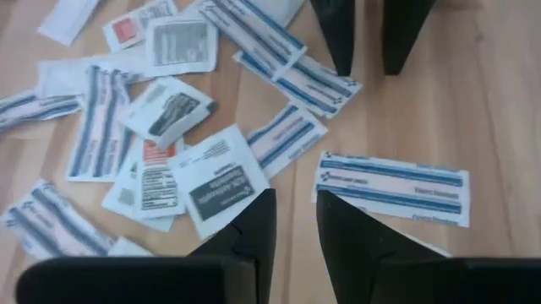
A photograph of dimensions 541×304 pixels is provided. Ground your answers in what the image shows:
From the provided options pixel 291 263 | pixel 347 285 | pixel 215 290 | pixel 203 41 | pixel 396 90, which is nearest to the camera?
pixel 215 290

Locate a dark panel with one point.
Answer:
[218, 181]

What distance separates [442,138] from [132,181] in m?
0.203

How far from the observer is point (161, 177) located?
0.597 feet

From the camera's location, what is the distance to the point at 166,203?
0.586 ft

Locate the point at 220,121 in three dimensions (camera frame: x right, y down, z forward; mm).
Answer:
(-35, -22, 190)

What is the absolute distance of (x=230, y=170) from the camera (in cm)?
17.9

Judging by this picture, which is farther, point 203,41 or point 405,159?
point 203,41

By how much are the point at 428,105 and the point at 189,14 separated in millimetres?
188

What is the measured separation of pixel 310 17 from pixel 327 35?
0.060 meters

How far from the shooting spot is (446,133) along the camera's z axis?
17.2cm

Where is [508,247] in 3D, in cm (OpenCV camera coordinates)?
(13.4, 5.3, 15.3)

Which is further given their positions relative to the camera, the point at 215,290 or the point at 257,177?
the point at 257,177

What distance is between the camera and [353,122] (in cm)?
18.0

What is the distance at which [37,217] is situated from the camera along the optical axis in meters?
0.182

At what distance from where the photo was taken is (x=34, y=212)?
7.23 inches

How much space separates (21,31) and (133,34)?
0.099 metres

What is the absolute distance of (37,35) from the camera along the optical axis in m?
0.224
